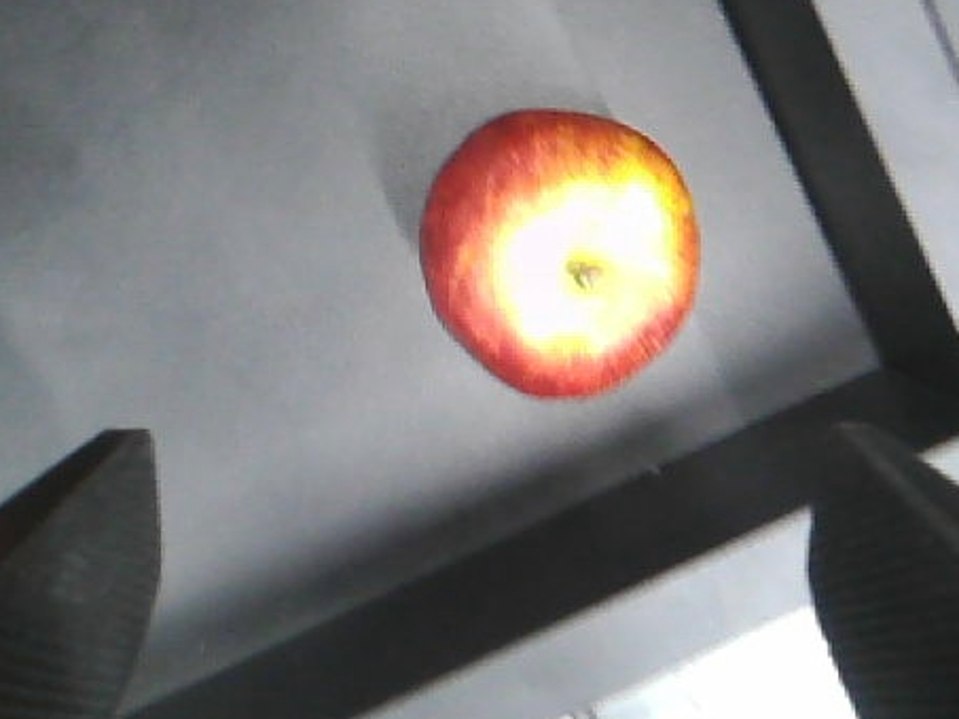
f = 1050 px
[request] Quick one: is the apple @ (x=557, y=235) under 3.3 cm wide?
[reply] no
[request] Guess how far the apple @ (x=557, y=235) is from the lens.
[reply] about 9.4 in
